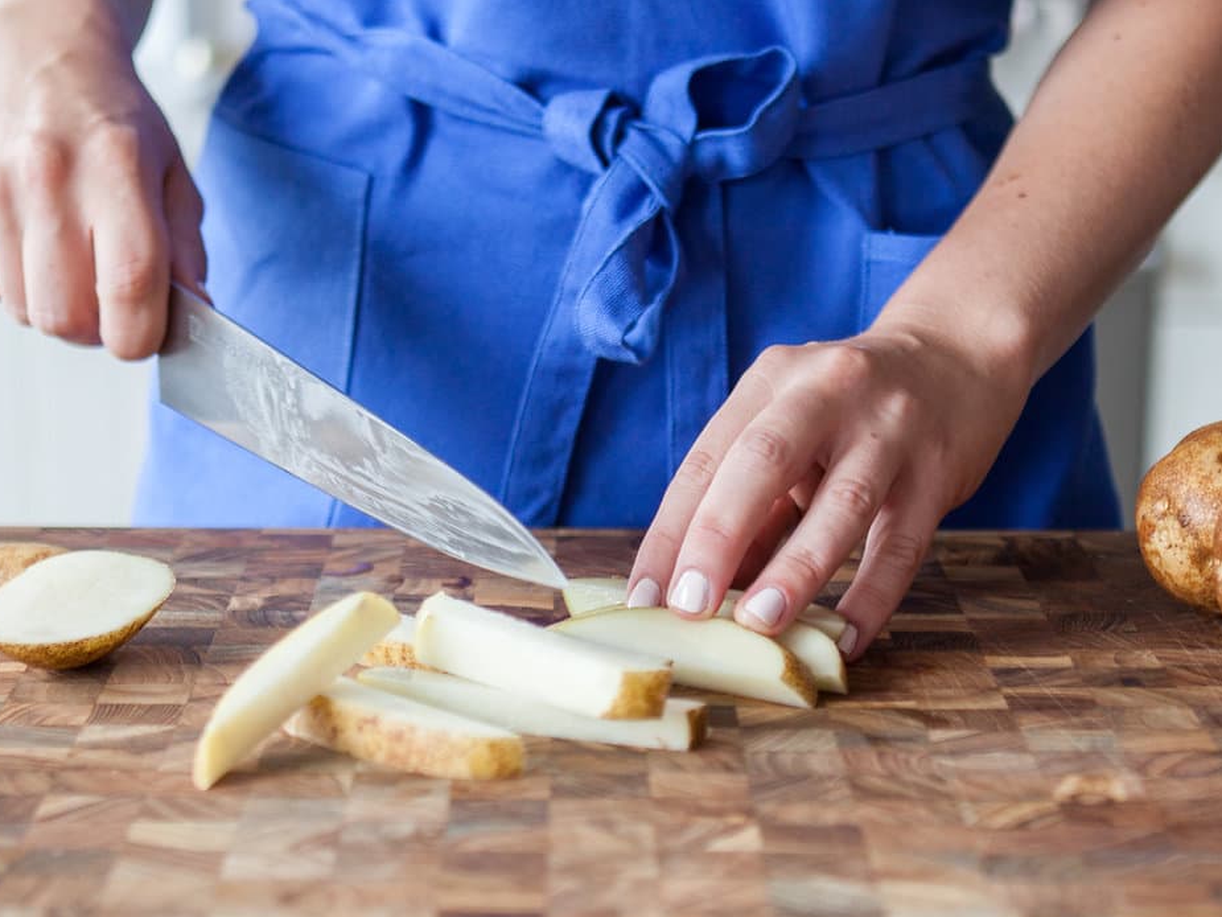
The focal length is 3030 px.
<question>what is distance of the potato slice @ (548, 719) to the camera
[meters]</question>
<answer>1.010 metres</answer>
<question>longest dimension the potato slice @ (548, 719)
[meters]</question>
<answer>0.113 metres</answer>
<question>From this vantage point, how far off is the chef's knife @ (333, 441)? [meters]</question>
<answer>1.128 metres</answer>
